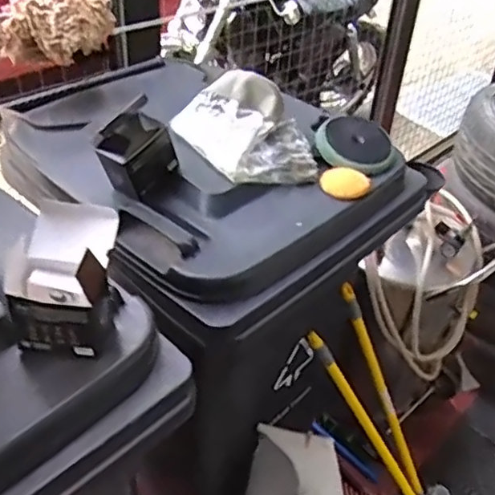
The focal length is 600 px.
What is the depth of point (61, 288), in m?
0.63
